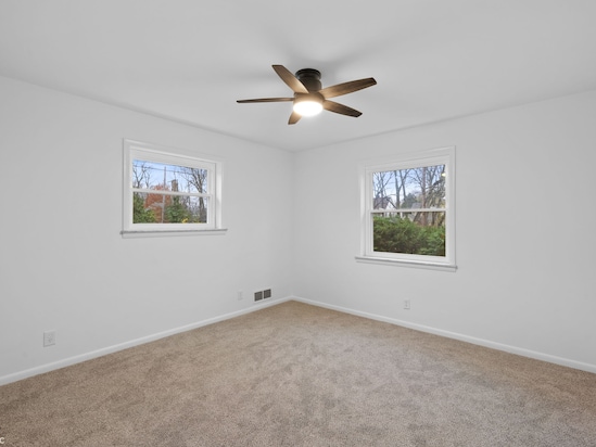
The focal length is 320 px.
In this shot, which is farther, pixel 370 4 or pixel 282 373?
pixel 282 373

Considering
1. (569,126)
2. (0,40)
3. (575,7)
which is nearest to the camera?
(575,7)

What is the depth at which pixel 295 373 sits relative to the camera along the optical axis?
267 centimetres

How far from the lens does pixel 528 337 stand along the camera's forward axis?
2.97 meters

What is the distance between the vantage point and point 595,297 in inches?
105

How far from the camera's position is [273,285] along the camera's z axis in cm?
478

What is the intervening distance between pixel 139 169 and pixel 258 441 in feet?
9.45

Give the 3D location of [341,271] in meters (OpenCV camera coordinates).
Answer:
(0.62, 0.68, 4.46)

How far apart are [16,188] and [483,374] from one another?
413 cm

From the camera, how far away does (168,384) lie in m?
2.51

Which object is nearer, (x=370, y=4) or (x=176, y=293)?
(x=370, y=4)

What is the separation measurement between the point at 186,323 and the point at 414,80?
3.45 meters

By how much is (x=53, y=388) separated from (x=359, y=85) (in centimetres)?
318

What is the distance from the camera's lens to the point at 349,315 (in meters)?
4.27

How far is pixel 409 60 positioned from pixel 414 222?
2.17 metres

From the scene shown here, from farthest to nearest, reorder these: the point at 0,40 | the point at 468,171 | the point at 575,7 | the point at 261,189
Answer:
the point at 261,189 → the point at 468,171 → the point at 0,40 → the point at 575,7

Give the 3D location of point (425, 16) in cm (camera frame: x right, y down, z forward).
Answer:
(71, -115, 174)

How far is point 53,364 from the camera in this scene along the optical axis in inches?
108

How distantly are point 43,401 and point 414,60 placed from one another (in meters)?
3.56

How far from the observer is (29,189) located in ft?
8.68

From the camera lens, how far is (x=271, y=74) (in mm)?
2399

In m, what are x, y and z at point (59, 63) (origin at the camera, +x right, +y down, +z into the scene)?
(-1.73, -1.16, 2.30)
